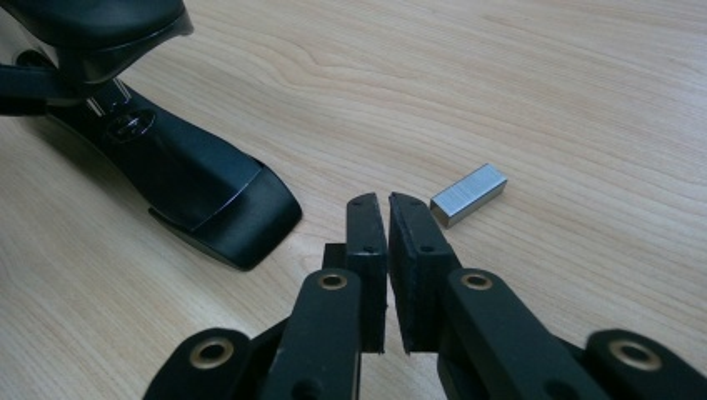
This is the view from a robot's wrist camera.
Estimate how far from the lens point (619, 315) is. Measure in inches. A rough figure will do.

5 in

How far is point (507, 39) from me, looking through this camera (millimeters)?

243 mm

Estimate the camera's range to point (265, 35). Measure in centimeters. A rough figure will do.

27 cm

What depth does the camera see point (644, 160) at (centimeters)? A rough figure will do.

17 cm

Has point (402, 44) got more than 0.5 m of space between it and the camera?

no

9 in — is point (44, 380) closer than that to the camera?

yes

